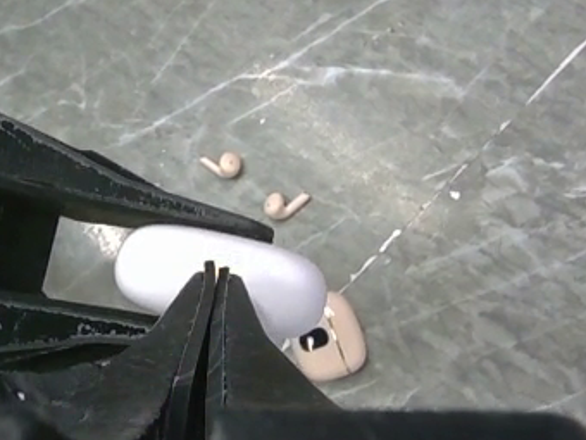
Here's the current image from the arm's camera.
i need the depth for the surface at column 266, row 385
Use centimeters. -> 8.6 cm
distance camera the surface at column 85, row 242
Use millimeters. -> 494 mm
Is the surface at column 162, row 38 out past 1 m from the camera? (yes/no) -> no
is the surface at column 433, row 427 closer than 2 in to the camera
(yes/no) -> yes
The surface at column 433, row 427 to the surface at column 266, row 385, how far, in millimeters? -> 54 mm
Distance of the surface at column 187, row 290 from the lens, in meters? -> 0.132 m
